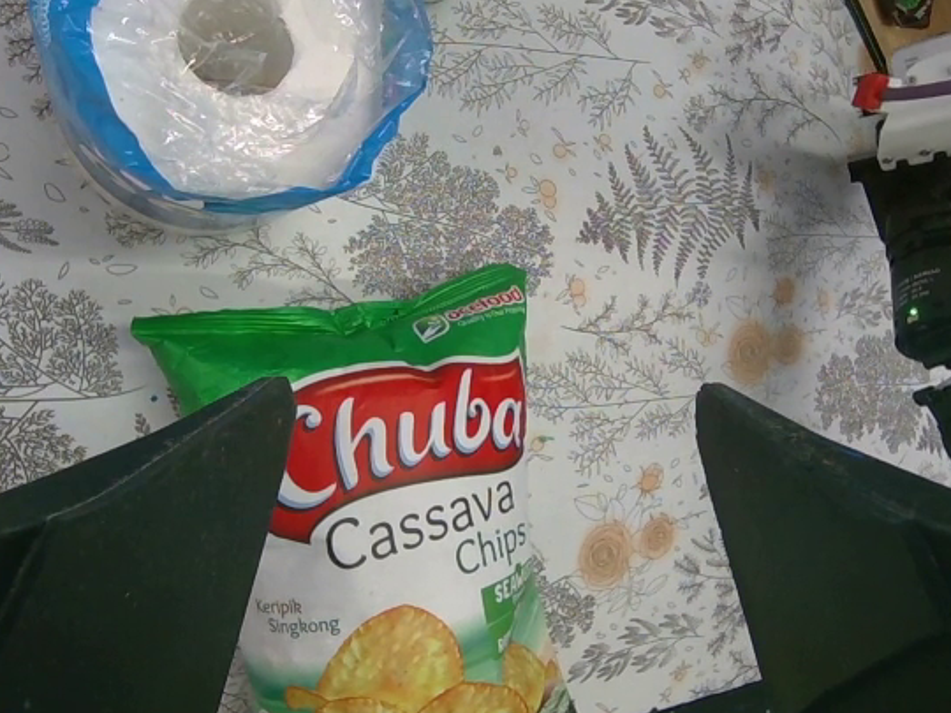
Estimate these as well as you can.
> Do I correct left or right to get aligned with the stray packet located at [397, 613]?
left
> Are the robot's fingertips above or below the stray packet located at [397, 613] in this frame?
above
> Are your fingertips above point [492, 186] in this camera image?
no
